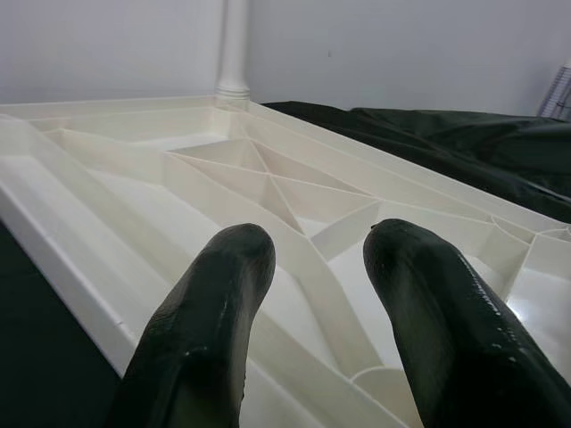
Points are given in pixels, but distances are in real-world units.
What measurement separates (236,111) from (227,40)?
10.2cm

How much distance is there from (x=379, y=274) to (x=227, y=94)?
51.0 cm

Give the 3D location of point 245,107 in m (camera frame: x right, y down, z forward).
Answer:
(-0.065, -0.161, 0.555)

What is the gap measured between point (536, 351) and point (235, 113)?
51.7cm

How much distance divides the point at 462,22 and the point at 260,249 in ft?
3.166

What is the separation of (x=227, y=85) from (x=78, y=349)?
45.0 centimetres

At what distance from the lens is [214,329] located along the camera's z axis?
2.31 inches

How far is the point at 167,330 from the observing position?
0.196ft

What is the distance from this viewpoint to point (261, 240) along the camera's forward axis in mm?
90

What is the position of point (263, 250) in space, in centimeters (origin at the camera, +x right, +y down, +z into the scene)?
(-0.6, 0.9, 8.9)

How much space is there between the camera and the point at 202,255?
77mm

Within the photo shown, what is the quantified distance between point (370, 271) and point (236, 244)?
1.59 inches

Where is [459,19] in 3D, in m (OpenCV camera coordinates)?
(0.392, -0.445, 0.831)

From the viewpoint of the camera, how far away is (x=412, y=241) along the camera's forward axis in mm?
82

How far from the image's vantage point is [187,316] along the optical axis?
0.200 feet

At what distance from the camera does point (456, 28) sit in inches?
32.97

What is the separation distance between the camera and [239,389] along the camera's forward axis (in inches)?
2.55

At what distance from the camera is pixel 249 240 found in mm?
86
